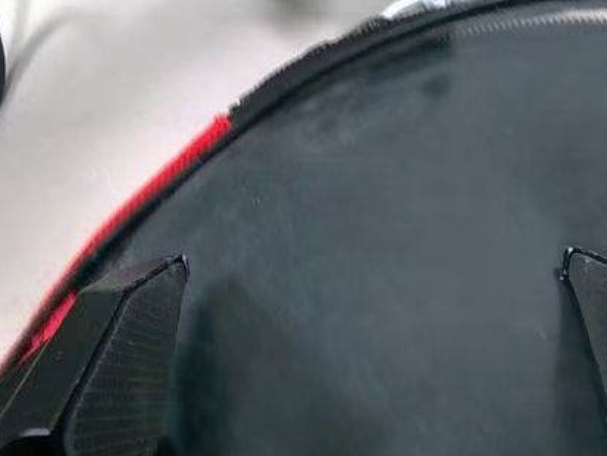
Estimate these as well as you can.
camera depth of the spot at (538, 390) (millimeters) = 98
further back: the spot at (121, 372) or the spot at (529, 343) = spot at (529, 343)
the spot at (241, 125) z-depth (millimeters) = 133
